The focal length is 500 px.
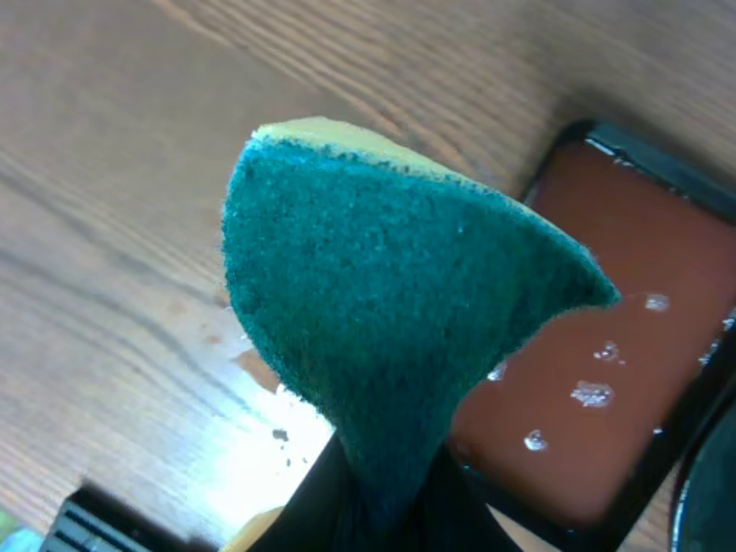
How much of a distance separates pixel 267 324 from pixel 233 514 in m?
0.411

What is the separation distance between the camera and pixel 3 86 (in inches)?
17.17

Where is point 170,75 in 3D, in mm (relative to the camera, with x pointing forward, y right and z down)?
(416, -163, -165)

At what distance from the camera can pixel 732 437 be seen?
35.7cm

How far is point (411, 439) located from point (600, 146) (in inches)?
13.99

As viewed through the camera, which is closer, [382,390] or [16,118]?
[382,390]

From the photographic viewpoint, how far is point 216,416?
1.375 feet

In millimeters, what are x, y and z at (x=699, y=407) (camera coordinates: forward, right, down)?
(342, 236, 93)

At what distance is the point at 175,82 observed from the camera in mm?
415

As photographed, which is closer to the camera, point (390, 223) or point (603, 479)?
point (390, 223)

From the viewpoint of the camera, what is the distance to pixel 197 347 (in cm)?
42.0

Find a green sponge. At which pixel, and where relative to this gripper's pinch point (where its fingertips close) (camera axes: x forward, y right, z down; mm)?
(384, 308), offset (-29, -1, -29)

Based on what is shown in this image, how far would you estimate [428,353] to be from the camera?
6.7 centimetres

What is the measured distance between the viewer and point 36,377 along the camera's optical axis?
44.1 centimetres

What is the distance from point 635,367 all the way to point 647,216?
0.113 m

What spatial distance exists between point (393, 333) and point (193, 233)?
0.382 m

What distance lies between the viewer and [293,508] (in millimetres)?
67

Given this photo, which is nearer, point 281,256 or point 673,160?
point 281,256
